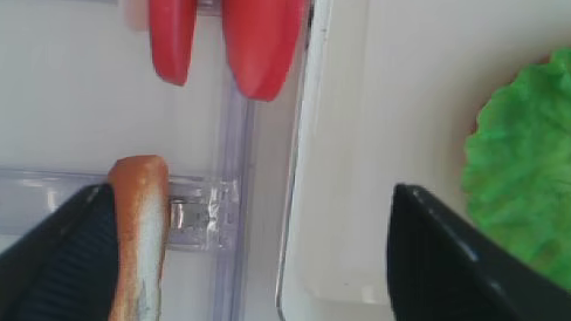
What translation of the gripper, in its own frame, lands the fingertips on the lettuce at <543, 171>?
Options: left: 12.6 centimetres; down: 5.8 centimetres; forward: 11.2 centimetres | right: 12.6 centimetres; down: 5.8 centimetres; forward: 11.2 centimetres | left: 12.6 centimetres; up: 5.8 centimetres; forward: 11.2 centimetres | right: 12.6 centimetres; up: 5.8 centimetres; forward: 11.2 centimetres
right: 12.6 centimetres; down: 5.8 centimetres; forward: 11.2 centimetres

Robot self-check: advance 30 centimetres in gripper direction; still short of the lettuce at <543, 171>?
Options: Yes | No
No

